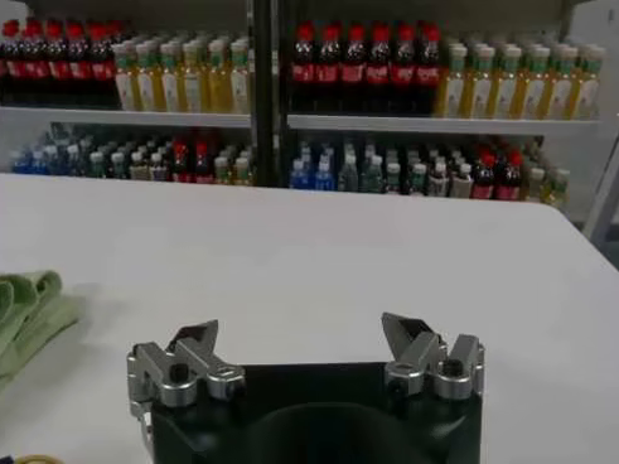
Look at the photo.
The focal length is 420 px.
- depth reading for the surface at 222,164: 133.7 cm
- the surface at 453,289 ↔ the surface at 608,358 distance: 13.0 cm
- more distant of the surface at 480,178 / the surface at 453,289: the surface at 480,178
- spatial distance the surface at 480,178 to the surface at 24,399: 126.2 cm
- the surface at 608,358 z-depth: 33.7 cm
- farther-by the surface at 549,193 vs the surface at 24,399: 100.9 cm
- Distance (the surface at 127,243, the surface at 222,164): 90.5 cm
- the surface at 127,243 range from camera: 46.5 cm
